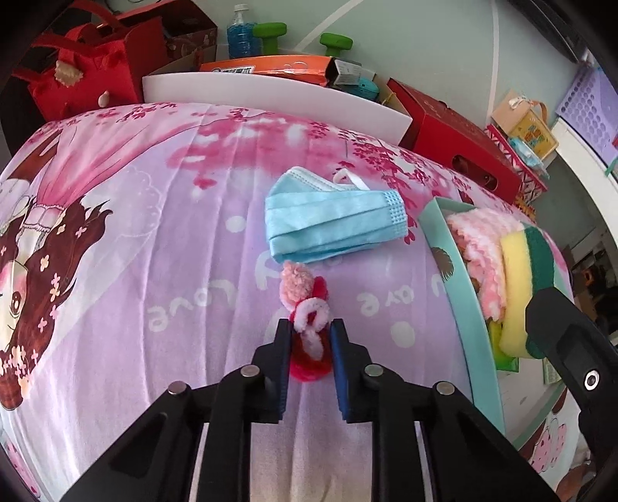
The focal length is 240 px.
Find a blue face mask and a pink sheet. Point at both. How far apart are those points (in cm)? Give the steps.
Blue face mask: at (331, 222), depth ≈ 13.5 cm
Pink sheet: at (154, 231), depth ≈ 13.0 cm
Difference across the image ≈ 11.4 cm
Depth difference = 13.5 - 13.0 = 0.5 cm
Straight-line distance = sqrt(difference across the image^2 + depth difference^2) = sqrt(11.4^2 + 0.5^2) = 11.4 cm
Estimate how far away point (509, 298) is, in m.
0.123
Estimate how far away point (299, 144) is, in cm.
21.4
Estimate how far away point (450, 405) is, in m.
0.056
